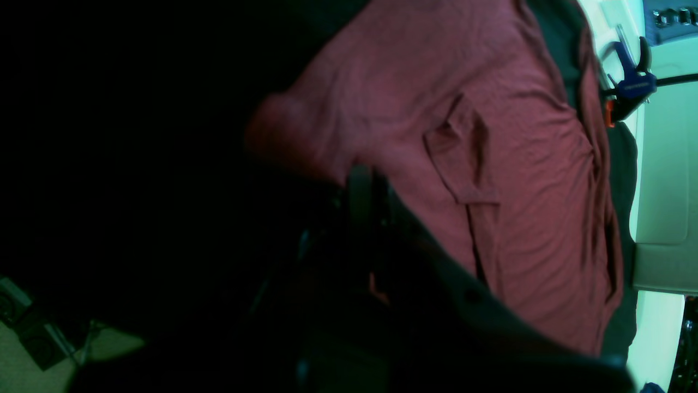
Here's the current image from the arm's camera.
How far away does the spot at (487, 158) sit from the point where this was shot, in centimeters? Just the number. 33.9
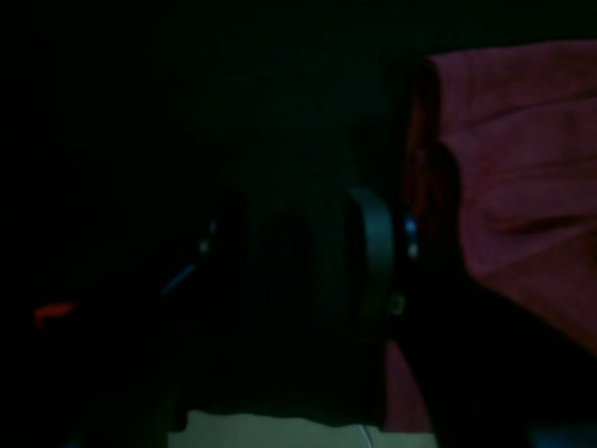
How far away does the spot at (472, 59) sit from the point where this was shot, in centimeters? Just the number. 14.6
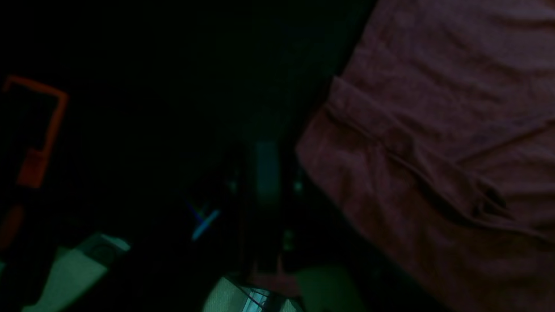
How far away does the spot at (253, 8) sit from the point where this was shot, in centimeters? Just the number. 20.0
